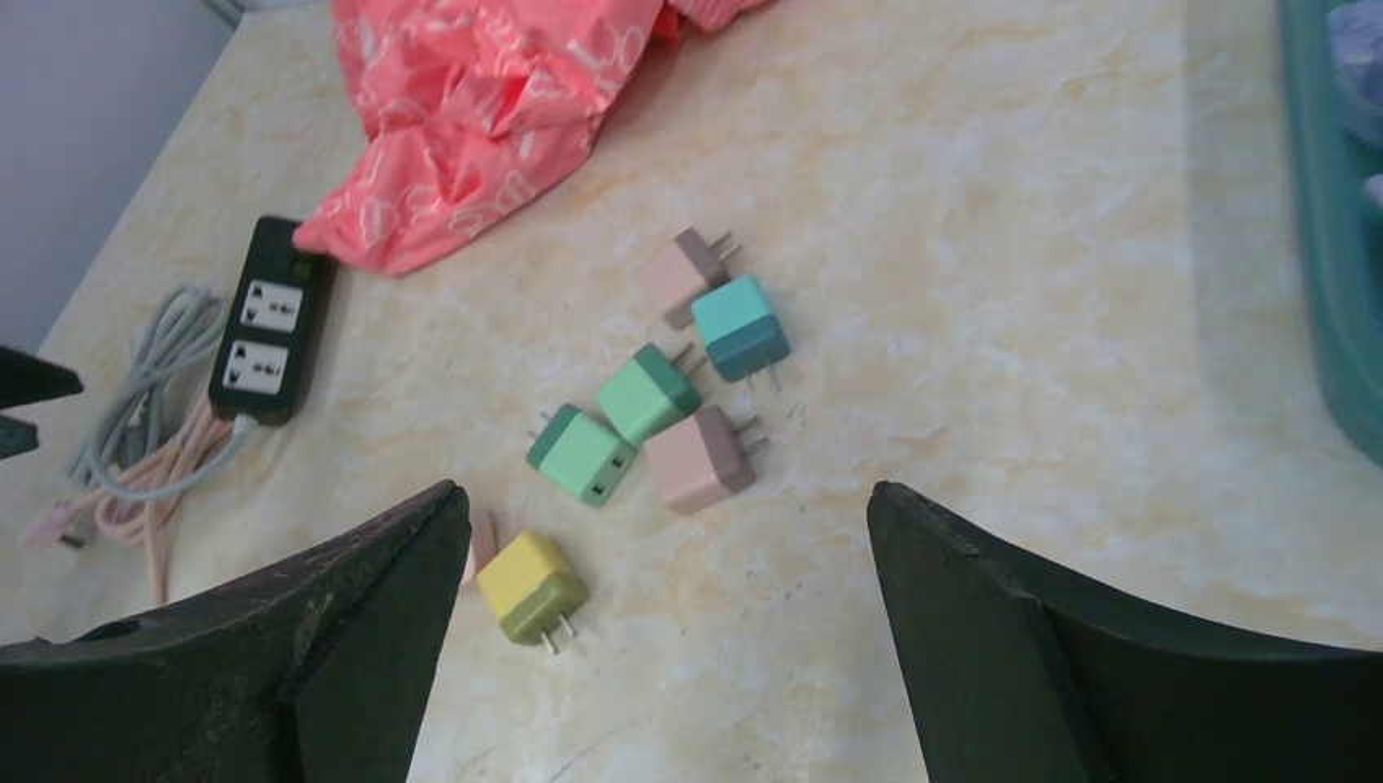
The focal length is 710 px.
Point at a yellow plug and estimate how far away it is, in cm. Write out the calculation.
Location: (530, 583)
Edges: (499, 553), (557, 624)
Size in pixels = √((557 - 499)² + (624 - 553)²) = 92 px
Physical size ≈ 4.8 cm
Depth = focal length × physical size / size in pixels = 710 × 4.8 / 92 = 37.0 cm
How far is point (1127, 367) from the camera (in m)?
0.325
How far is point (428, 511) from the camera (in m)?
0.125
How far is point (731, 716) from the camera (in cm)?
32.7
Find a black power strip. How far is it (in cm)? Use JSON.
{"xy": [261, 376], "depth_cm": 48.5}
